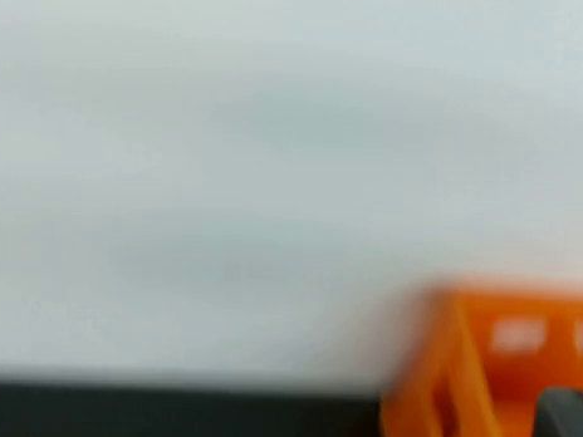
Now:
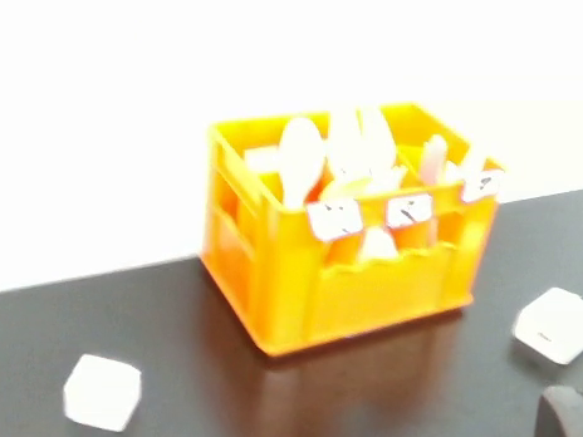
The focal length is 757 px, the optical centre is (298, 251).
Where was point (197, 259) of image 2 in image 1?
[371, 403]
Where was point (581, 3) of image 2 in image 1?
out of view
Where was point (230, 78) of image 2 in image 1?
[510, 234]
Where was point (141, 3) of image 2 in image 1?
[422, 131]
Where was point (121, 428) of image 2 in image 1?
out of view
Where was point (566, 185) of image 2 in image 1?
out of view
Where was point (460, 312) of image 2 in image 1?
out of view
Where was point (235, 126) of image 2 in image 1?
[492, 304]
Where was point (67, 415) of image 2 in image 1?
out of view
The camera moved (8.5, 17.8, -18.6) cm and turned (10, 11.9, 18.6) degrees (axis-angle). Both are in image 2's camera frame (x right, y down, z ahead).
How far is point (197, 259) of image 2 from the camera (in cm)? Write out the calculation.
Match in image 1: (371, 403)
Lens distortion: small
Corrected for the turn = (371, 403) rotated by (-10, -11.9, -18.6) degrees = (284, 536)
Shift in y = 536 − 259 = 277 px
Pixels from centre = 536 − 251 = 285 px
Depth = (focal length × move down − pixels from centre × move ahead) / shift = (757 × 17.8 − 285 × (-18.6)) / 277 = (13474.6 − (-5301)) / 277 = 18775.6 / 277 = 67.8 cm
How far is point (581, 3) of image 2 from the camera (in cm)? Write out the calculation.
Match in image 1: out of view, so can't triangulate
Depth by eye ≈ 73.7 cm
